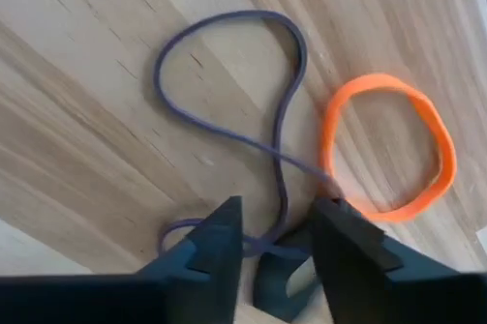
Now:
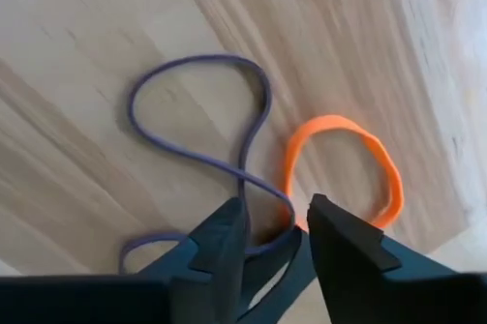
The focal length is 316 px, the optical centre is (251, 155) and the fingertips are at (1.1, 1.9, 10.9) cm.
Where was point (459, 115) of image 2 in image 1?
out of view
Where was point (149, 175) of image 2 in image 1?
[180, 152]
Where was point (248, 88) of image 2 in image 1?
[280, 48]
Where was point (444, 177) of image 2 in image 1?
out of view
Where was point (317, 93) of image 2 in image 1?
[358, 49]
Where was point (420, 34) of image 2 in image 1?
out of view
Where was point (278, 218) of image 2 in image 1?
[317, 196]
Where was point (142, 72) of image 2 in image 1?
[165, 37]
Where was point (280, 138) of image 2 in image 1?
[317, 103]
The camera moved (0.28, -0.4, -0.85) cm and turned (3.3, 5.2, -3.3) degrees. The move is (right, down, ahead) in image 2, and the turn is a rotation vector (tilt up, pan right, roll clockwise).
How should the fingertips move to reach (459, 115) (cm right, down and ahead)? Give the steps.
Match in image 1: out of view, so can't triangulate
Depth by eye ≈ 13.5 cm
Right of the camera = (x − centre x) × depth ÷ focal length = (459 − 251) × 13.5 ÷ 316 = 8.9 cm
Down from the camera = (y − centre y) × depth ÷ focal length = (115 − 155) × 13.5 ÷ 316 = -1.7 cm
From the fingertips = (right, down, depth) − fingertips = (8.9, -1.7, 13.5) − (1.1, 1.9, 10.9) = (7.8, -3.6, 2.6) cm
Between the fingers? no
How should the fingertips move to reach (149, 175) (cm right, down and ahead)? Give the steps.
Match in image 1: (180, 152)
Lens distortion: small
Without the rotation = (180, 152) rotated by (-3.3, -5.2, 3.3) degrees = (149, 165)
Parallax in y = 165 − 175 = -10 px
Pixels from centre = 165 − 155 = 10 px
Depth = (focal length × move down − pixels from centre × move ahead) ÷ parallax = (316 × (-0.4) − 10 × (-0.85)) ÷ (-10) = (-126.4 − (-8.5)) ÷ (-10) = -117.9 ÷ (-10) = 11.8 cm
Right of the camera = (x − centre x) × depth ÷ focal length = (149 − 251) × 11.8 ÷ 316 = -3.8 cm
Down from the camera = (y − centre y) × depth ÷ focal length = (175 − 155) × 11.8 ÷ 316 = 0.7 cm
From the fingertips = (right, down, depth) − fingertips = (-3.8, 0.7, 11.8) − (1.1, 1.9, 10.9) = (-4.9, -1.2, 0.9) cm
Between the fingers? maybe
